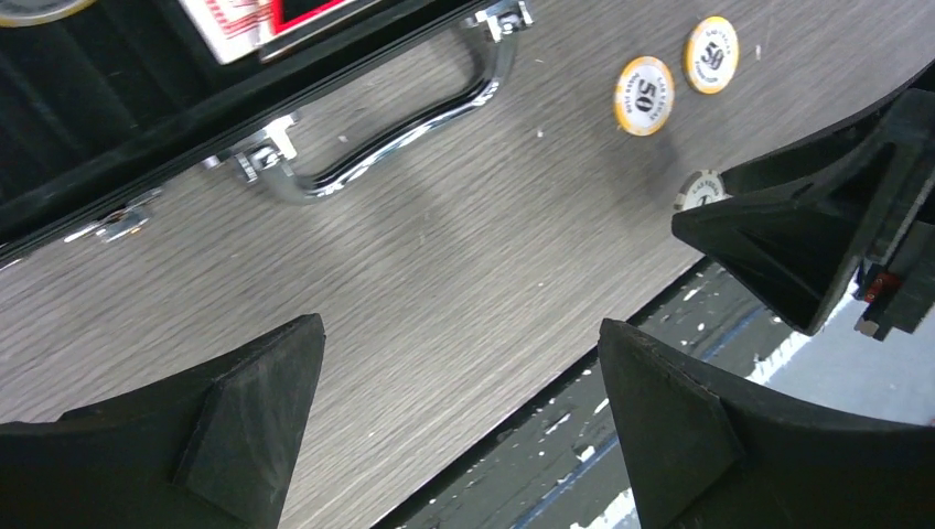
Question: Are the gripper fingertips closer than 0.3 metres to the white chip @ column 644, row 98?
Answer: yes

